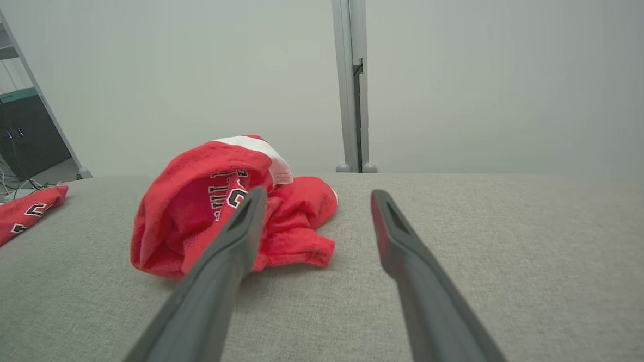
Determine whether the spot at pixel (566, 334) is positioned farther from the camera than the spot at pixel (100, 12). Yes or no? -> No
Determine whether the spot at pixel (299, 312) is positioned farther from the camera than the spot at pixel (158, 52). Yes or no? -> No
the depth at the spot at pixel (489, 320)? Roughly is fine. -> Its depth is about 18 centimetres.
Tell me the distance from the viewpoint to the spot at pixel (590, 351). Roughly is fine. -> I'd say 15 centimetres.
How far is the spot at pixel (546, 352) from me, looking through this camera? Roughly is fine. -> 16 centimetres or so.
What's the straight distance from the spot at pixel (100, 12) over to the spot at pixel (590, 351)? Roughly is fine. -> Close to 103 centimetres.
